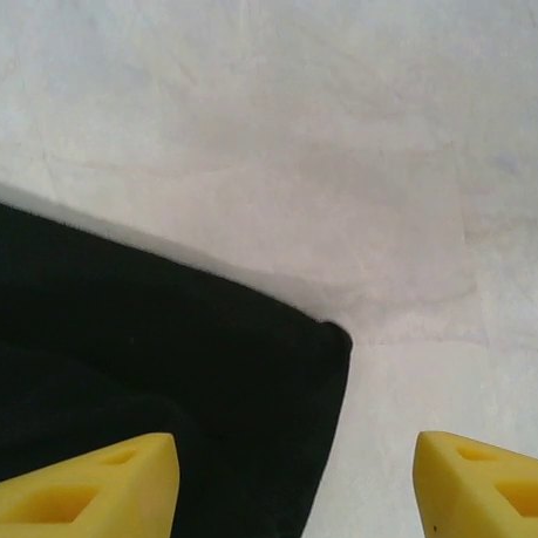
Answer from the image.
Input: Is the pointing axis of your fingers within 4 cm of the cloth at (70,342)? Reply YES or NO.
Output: NO
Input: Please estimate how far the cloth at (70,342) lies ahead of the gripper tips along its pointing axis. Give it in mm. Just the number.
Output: 59
